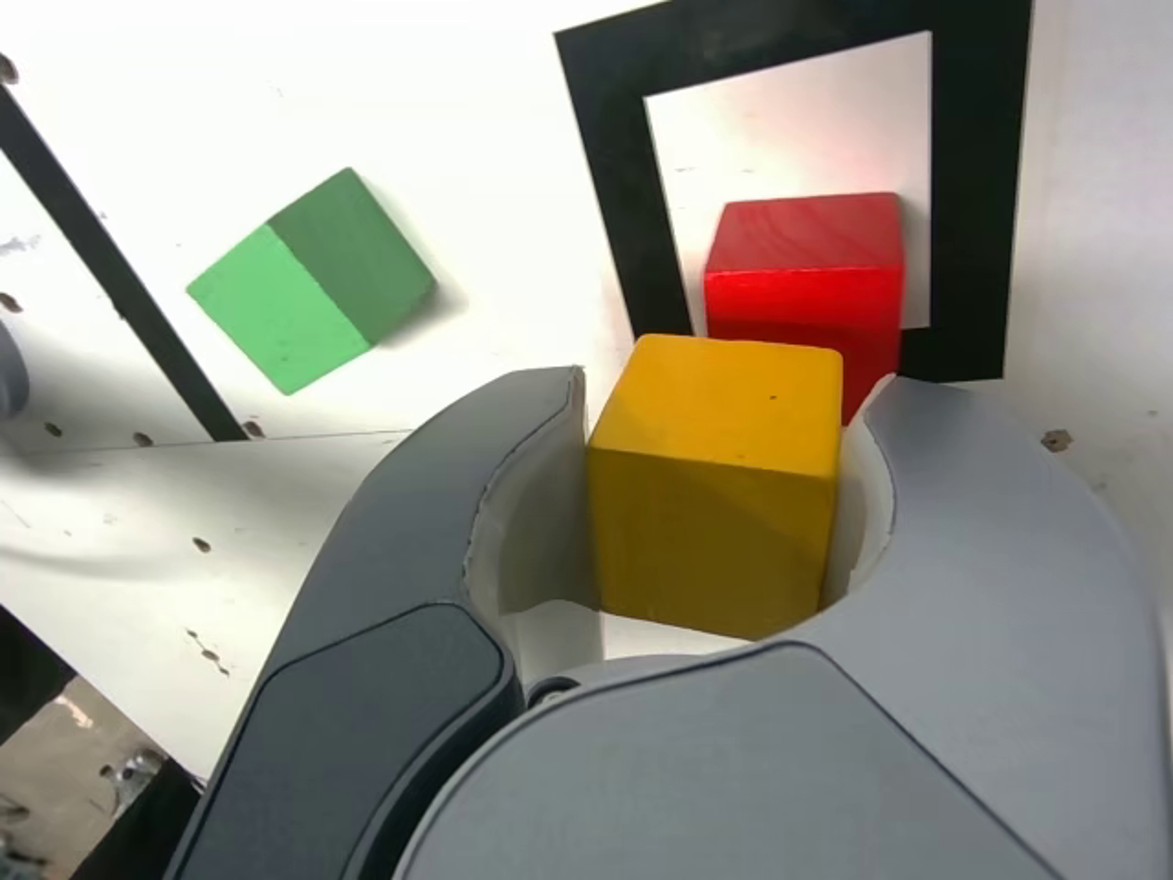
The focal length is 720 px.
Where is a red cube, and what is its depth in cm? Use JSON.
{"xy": [803, 270], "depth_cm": 14.5}
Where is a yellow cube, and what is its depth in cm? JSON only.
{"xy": [715, 440], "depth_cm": 11.0}
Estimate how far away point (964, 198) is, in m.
0.17
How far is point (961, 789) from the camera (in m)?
0.05
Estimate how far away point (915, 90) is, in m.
0.15
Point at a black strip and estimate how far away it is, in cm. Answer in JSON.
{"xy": [209, 411], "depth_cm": 28.5}
